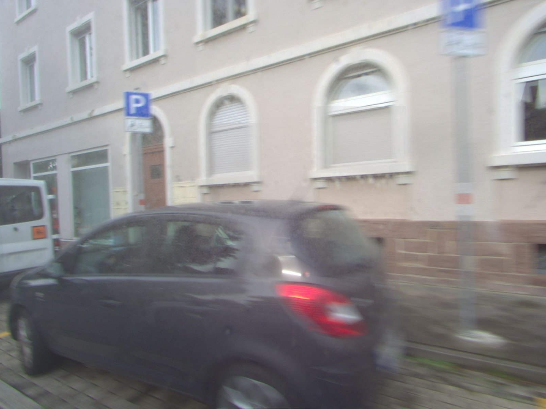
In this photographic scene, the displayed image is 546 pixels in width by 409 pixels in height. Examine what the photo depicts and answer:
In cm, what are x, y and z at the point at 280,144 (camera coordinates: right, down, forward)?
(14, -109, 633)

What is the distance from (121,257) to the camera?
9.65ft

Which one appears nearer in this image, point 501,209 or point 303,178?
point 501,209

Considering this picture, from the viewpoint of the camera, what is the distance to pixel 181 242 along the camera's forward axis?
2.53 meters

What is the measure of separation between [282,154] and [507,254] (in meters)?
3.82

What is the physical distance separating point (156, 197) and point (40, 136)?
6.18m

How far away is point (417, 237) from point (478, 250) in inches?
31.3

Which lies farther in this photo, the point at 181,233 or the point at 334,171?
the point at 334,171

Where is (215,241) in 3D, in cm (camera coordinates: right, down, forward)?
(-36, 23, 212)

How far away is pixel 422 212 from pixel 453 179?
24.5 inches

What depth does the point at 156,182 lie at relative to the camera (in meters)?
8.62

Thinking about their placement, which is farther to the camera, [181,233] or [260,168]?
[260,168]

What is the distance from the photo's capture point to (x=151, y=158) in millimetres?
8707

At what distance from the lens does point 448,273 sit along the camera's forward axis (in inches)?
188

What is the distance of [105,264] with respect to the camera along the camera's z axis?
312 centimetres

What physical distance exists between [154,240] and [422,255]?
4.05 metres

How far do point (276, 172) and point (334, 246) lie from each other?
12.9 feet

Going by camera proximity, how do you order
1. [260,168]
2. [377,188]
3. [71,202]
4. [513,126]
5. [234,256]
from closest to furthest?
[234,256] < [513,126] < [377,188] < [260,168] < [71,202]

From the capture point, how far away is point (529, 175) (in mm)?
4345

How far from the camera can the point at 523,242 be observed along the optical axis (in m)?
4.30

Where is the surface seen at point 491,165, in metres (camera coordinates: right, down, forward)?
(2.95, -0.51, 4.48)

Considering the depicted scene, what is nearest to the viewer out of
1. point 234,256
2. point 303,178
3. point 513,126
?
point 234,256

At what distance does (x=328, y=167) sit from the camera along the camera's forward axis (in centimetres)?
597
